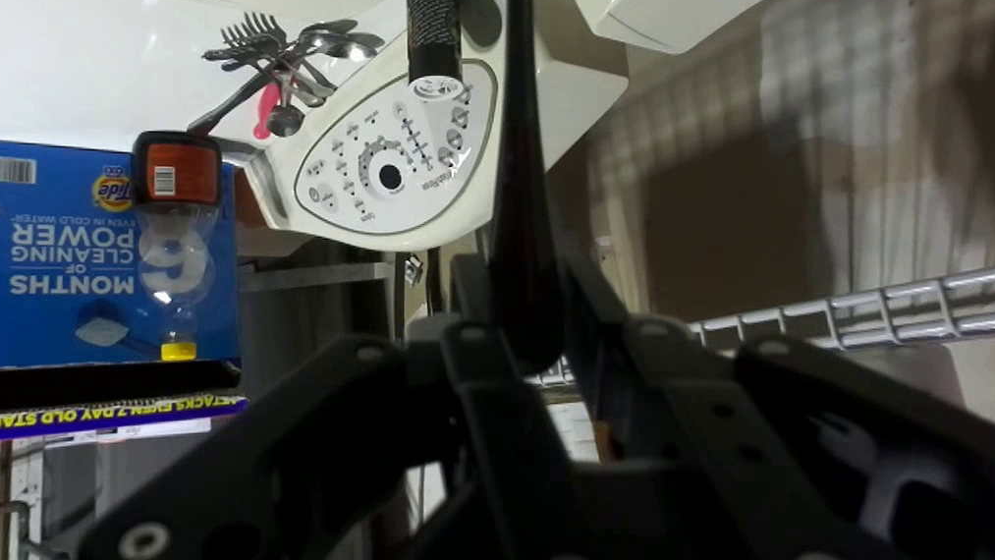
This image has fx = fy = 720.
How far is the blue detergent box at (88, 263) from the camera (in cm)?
81.5
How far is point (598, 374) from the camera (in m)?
0.14
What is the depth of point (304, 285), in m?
1.28
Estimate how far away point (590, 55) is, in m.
0.56
